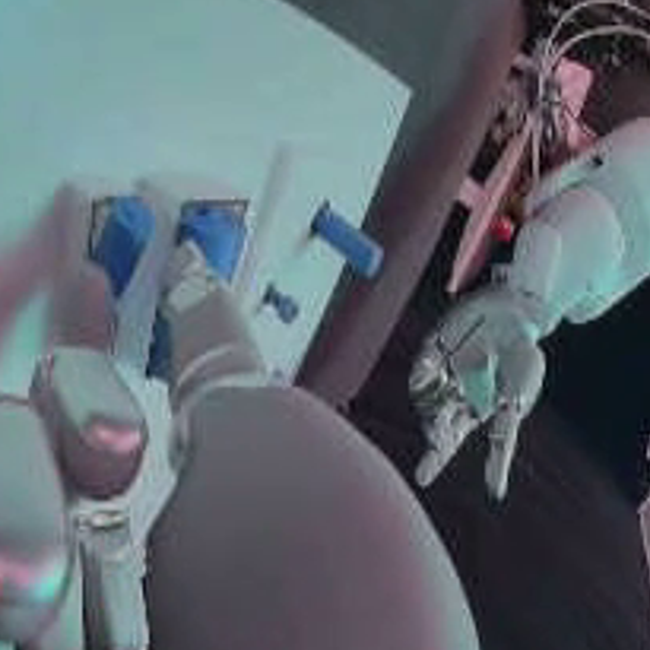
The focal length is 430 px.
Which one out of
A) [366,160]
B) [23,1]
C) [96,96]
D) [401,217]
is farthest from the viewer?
[401,217]

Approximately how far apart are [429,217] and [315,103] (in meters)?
0.419

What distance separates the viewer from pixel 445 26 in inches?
14.00

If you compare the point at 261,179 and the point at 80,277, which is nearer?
the point at 80,277

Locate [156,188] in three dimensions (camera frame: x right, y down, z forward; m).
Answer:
(-0.061, -0.044, 0.153)

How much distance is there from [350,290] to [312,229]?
0.165 m

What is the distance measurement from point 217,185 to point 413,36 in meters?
0.208

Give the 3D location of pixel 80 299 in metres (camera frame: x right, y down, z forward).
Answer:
(-0.087, -0.010, 0.137)

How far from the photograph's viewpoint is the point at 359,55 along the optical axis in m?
0.249

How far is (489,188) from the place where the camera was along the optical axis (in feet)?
5.362

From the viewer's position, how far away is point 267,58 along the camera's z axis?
17.9cm

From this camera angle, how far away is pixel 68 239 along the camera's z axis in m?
0.125

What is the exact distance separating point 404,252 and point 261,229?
1.253 feet

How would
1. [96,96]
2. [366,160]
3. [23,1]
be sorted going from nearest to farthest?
[23,1] < [96,96] < [366,160]

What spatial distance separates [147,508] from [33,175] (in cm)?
22.1

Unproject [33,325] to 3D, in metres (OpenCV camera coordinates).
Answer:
(-0.100, -0.003, 0.124)

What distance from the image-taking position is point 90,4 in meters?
0.099

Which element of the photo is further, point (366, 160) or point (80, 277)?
point (366, 160)

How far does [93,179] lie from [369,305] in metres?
0.448

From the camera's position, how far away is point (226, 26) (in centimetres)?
15.1

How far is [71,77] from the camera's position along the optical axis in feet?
0.338

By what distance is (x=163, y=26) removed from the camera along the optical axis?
4.93 inches
